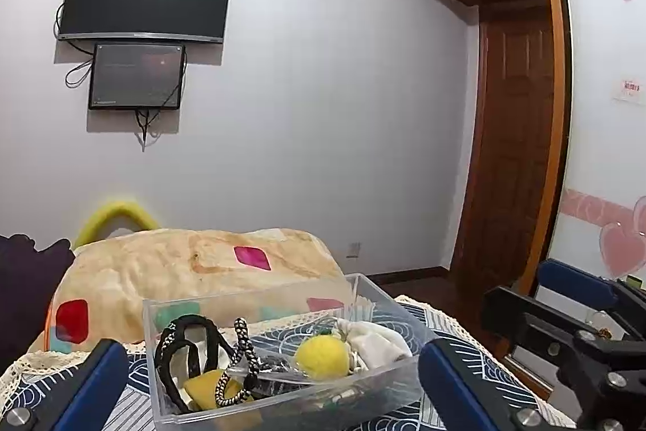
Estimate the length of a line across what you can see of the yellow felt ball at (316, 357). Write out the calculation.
Real size ≈ 4.4 cm
Opposite edges: (295, 357), (349, 357)
Apparent size = 349 - 295 = 54 px
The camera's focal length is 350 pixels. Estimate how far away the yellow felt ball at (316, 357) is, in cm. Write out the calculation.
Distance = focal length * real size / apparent size = 350 * 4.4 / 54 = 28.5 cm
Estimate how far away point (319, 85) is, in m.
1.626
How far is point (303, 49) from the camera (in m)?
1.535
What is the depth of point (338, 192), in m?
1.872
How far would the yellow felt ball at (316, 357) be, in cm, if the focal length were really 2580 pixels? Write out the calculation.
Distance = focal length * real size / apparent size = 2580 * 4.4 / 54 = 210.2 cm
